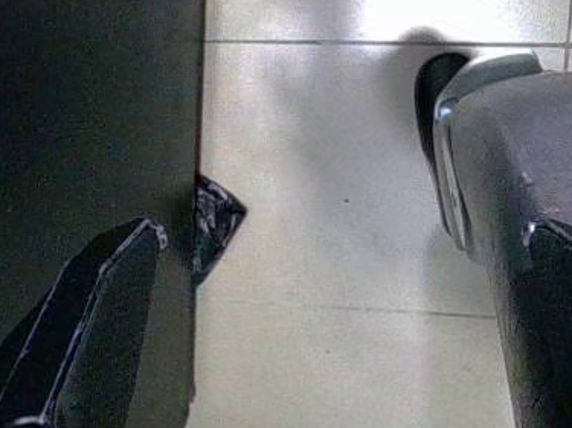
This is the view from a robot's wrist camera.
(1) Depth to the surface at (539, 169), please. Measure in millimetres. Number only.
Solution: 154
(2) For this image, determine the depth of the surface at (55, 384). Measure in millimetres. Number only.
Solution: 73
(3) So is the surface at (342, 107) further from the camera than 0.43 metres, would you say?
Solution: yes
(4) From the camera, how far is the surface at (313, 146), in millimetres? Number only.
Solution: 643
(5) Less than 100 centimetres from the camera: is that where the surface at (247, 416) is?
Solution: yes
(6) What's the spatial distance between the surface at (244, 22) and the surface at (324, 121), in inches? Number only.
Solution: 5.0
